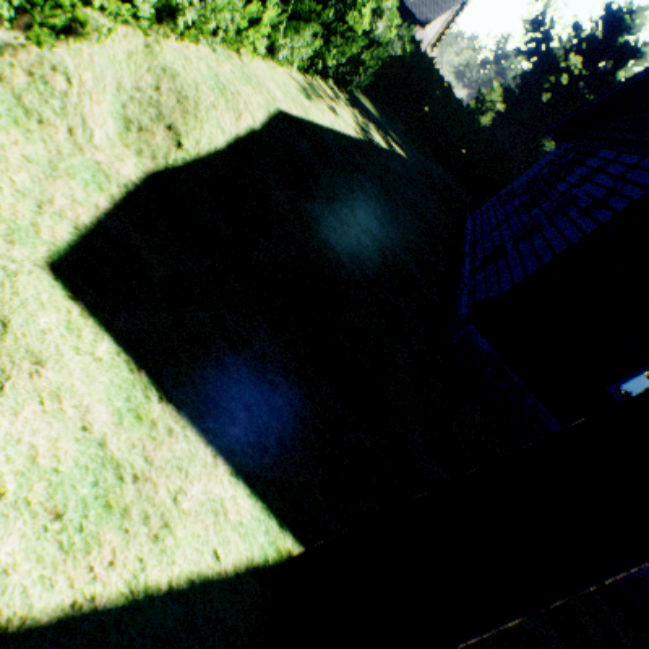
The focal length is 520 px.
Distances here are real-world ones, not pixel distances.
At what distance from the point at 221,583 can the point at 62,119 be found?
4.49 metres

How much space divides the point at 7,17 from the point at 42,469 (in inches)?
147

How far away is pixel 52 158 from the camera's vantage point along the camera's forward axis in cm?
473

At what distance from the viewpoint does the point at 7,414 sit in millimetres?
3026

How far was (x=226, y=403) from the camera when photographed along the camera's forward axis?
452 centimetres

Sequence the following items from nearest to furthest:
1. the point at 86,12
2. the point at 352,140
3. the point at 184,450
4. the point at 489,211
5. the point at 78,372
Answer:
the point at 78,372
the point at 184,450
the point at 86,12
the point at 352,140
the point at 489,211

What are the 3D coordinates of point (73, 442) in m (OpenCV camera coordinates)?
(-1.58, 0.73, 3.24)

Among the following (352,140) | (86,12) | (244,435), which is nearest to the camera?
(244,435)

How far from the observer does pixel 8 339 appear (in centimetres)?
331

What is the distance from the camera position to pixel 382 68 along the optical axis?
18.1 meters

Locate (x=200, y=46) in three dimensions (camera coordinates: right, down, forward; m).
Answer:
(-1.80, -4.01, 7.27)

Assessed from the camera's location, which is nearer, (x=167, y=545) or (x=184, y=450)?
(x=167, y=545)

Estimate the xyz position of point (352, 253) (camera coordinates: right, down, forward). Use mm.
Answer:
(409, -1070, 7758)

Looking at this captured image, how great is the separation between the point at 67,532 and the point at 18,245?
2172 mm

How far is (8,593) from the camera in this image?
2532 millimetres

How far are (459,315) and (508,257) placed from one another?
1904 mm

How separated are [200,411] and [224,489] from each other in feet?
2.17

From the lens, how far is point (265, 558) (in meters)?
3.84

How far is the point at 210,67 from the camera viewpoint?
707cm

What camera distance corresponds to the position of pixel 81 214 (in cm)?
456

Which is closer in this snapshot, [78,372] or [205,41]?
[78,372]

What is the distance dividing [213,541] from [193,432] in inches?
32.5

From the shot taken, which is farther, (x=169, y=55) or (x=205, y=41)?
(x=205, y=41)
